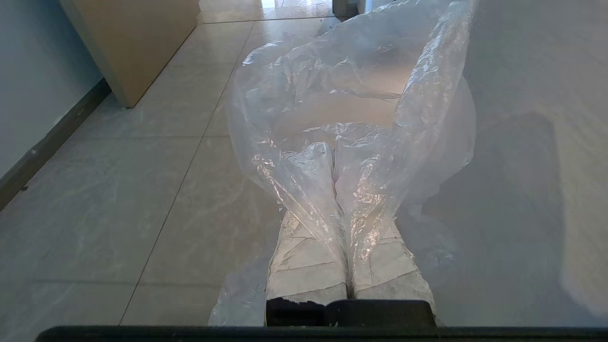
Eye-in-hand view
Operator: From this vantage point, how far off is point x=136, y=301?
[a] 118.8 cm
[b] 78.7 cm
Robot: [b]
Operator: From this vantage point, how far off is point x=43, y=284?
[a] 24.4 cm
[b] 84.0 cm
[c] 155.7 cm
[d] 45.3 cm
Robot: [b]
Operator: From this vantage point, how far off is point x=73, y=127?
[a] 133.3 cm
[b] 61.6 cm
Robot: [a]
